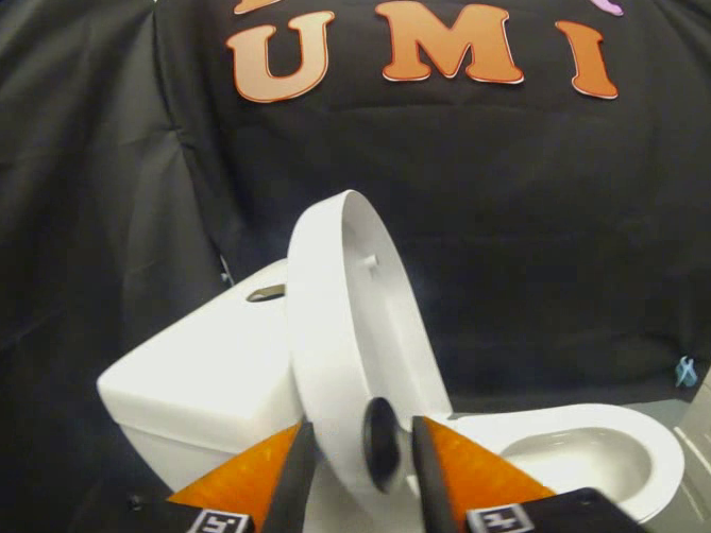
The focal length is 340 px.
- Distance from the surface at (158, 62) to the surface at (420, 30)?
- Somewhere around 86.4 cm.
- Judging from the image, how far is the surface at (258, 186) from the surface at (537, 362)?
- Roughly 115.8 cm.
- What distance is the surface at (420, 30) from the camera at?
- The depth is 70.6 cm.
- Give me the depth of the surface at (334, 158).
- Approximately 91.6 cm.
- Checking: how far is the surface at (537, 362) from my camera right now?
- I'd estimate 105.1 cm.
- Under 42 cm from the camera, the surface at (258, 186)? (Y/N)
- N
- Measure the surface at (334, 158) to the surface at (483, 312), straight line.
- Approximately 69.2 cm.
- The surface at (483, 312): more than 200 cm from the lens or not? (Y/N)
- N
